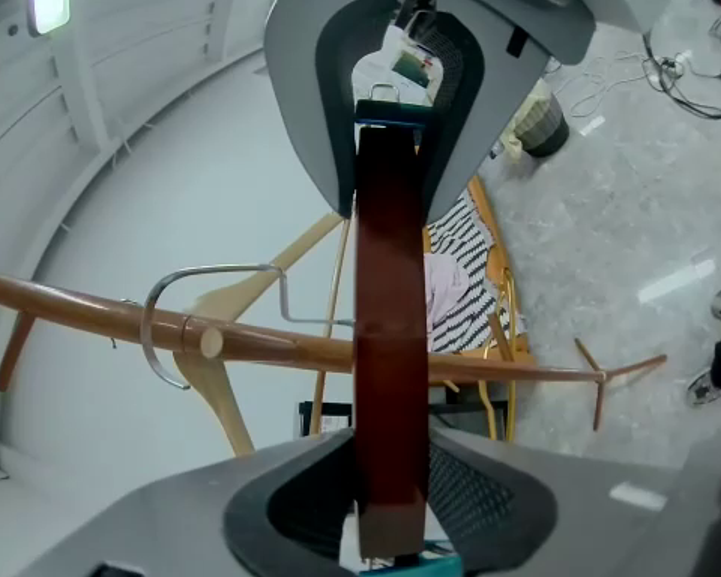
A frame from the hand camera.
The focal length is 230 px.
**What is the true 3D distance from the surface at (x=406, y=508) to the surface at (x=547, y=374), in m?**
0.422

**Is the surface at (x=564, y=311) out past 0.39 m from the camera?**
yes

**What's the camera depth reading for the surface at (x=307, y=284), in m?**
1.274

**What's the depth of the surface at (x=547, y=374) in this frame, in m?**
0.324

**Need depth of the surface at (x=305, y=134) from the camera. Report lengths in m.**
0.082

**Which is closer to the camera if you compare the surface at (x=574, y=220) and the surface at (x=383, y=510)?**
surface at (x=383, y=510)

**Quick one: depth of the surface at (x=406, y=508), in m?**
0.069

